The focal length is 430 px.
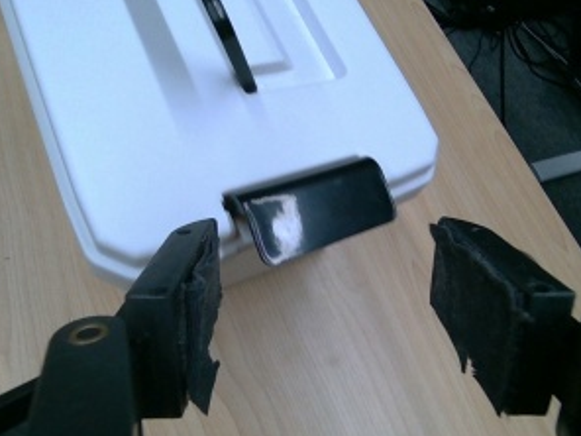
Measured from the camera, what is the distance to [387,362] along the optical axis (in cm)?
32.0

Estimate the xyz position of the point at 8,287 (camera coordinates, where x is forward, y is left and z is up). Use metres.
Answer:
(0.270, 0.179, -0.044)

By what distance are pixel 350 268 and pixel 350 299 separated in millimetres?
26

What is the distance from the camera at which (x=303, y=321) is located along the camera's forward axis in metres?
0.315

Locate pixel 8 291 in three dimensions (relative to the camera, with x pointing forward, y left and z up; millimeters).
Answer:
(269, 179, -47)

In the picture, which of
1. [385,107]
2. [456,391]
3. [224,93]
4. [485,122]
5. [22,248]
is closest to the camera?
[224,93]

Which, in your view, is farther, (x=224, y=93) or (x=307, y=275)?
(x=307, y=275)

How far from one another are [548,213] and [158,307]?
1.500ft

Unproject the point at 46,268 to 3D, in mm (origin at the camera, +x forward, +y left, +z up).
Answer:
(280, 161, -33)

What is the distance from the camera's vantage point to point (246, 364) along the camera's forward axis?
291 millimetres

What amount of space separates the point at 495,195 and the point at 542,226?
0.183 feet

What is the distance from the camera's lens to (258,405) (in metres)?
0.283

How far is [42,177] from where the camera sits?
302 mm

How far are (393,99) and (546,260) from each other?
281mm

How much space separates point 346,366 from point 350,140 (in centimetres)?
18.1

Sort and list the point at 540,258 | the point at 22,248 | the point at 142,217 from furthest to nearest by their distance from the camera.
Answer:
the point at 540,258, the point at 22,248, the point at 142,217

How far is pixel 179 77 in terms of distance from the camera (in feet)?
0.628

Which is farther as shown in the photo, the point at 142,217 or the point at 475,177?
the point at 475,177

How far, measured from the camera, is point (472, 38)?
157.7 centimetres

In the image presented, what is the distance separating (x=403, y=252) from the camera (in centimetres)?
36.3

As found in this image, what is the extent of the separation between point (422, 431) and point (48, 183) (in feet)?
1.056

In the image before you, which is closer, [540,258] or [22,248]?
[22,248]

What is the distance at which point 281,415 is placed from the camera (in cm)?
28.5
